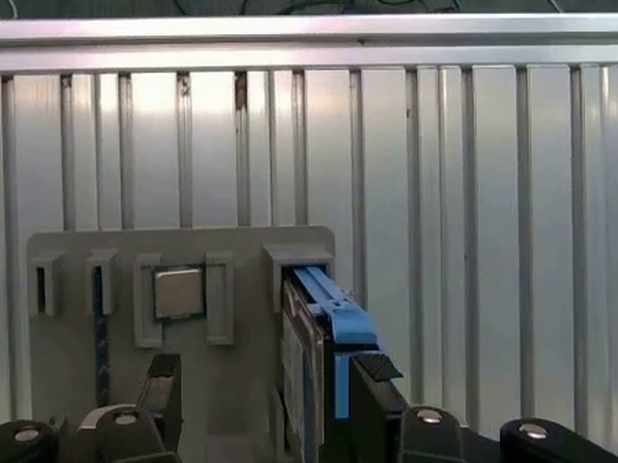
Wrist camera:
A curtain drawn sideways across the camera's view hides the disk sooner than the processor chip seen at (179, 297). Was it drawn from the left or right?
a) right b) left
a)
Suppose a bug flipped the camera feed horizontally. Would the processor chip seen at (179, 297) then show up to the right or left of the disk?
a) left b) right
b)
